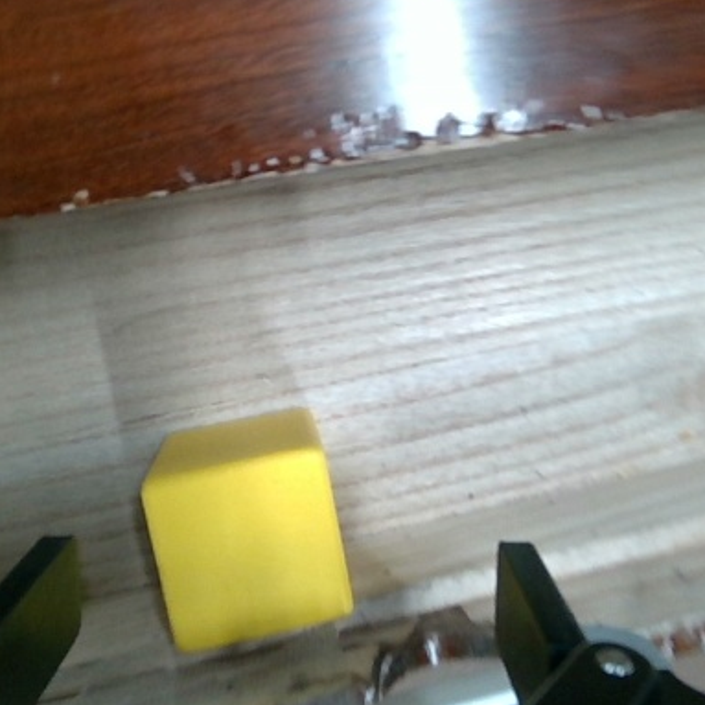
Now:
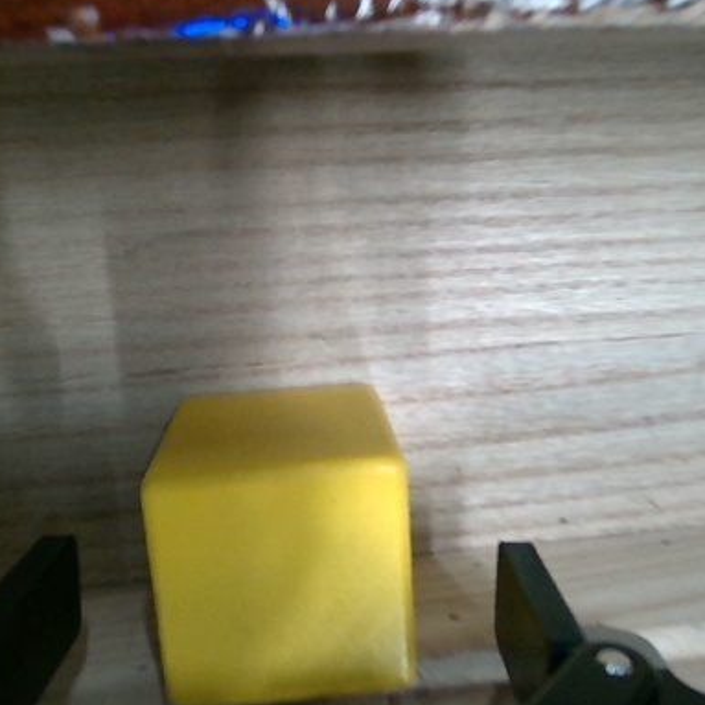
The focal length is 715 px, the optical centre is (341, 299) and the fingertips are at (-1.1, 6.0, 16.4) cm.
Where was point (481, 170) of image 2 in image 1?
[366, 239]
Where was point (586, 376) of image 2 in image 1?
[469, 381]
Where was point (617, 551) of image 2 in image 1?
[514, 513]
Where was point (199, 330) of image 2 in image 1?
[173, 382]
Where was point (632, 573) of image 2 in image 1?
[522, 526]
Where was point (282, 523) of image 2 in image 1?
[243, 500]
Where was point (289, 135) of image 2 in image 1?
[224, 231]
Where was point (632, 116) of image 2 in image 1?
[470, 187]
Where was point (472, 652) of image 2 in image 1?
[398, 593]
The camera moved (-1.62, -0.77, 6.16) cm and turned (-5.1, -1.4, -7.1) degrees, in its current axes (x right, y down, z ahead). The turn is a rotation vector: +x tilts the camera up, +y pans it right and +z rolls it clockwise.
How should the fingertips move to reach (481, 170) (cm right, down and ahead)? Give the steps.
Match in image 1: (366, 239)
Lens distortion: small
Without the rotation = (366, 239) rotated by (5.1, 1.4, 7.1) degrees = (395, 179)
Parallax in x = 395 - 481 = -86 px
Pixels from centre = 395 - 341 = 54 px
Depth = (focal length * move right - pixels from centre * move ahead) / parallax = (715 * (-1.62) - 54 * 6.16) / (-86) = (-1158.3 - 332.64) / (-86) = -1490.94 / (-86) = 17.3 cm
Right of the camera = (x - centre x) * depth / focal length = (481 - 341) * 17.3 / 715 = 3.4 cm
Down from the camera = (y - centre y) * depth / focal length = (170 - 299) * 17.3 / 715 = -3.1 cm
From the fingertips = (right, down, depth) - fingertips = (3.4, -3.1, 17.3) - (-1.1, 6.0, 16.4) = (4.5, -9.1, 0.9) cm
If I closed now, would that point be between the fingertips? no
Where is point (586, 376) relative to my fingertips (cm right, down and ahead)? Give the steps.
Match in image 1: (469, 381)
Lens distortion: small
Without the rotation = (469, 381) rotated by (5.1, 1.4, 7.1) degrees = (479, 334)
Parallax in x = 479 - 586 = -107 px
Pixels from centre = 479 - 341 = 138 px
Depth = (focal length * move right - pixels from centre * move ahead) / parallax = (715 * (-1.62) - 138 * 6.16) / (-107) = (-1158.3 - 850.08) / (-107) = -2008.38 / (-107) = 18.8 cm
Right of the camera = (x - centre x) * depth / focal length = (586 - 341) * 18.8 / 715 = 6.4 cm
Down from the camera = (y - centre y) * depth / focal length = (376 - 299) * 18.8 / 715 = 2.0 cm
From the fingertips = (right, down, depth) - fingertips = (6.4, 2.0, 18.8) - (-1.1, 6.0, 16.4) = (7.5, -4.0, 2.4) cm
If I closed now, would that point be between the fingertips? no
